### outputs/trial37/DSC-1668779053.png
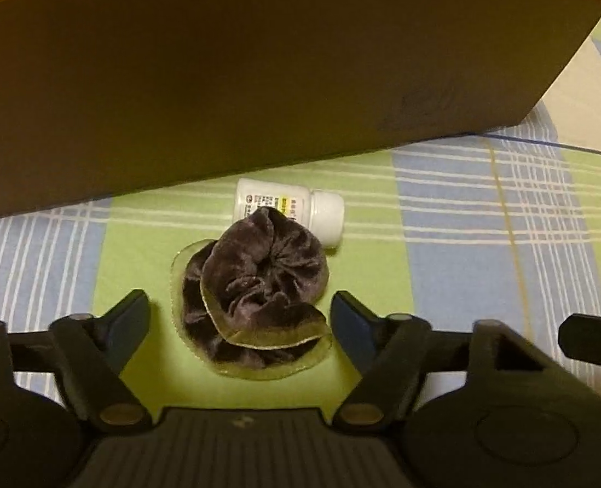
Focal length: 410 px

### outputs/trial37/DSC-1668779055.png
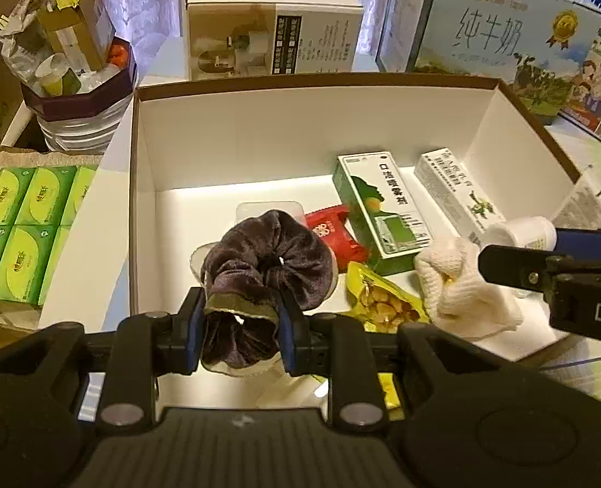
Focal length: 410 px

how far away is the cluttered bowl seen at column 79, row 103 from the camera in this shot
78.8cm
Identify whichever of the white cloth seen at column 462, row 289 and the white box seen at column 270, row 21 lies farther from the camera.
the white box
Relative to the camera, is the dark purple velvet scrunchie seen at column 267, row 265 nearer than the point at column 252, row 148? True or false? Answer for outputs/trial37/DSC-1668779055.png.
true
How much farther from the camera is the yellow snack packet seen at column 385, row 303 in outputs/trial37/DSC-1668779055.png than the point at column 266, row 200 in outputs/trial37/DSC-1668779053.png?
14.3cm
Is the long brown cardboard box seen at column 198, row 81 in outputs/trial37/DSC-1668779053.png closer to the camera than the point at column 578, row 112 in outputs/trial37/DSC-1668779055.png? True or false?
true
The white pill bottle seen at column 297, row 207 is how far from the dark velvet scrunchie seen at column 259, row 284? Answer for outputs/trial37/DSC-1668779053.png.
4.2cm
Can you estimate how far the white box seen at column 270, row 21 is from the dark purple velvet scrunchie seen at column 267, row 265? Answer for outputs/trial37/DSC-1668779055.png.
30.9cm
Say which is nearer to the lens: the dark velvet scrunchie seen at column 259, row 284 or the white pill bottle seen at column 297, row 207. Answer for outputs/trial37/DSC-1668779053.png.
the dark velvet scrunchie
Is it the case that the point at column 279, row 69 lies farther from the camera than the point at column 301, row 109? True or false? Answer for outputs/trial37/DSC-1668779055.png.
true
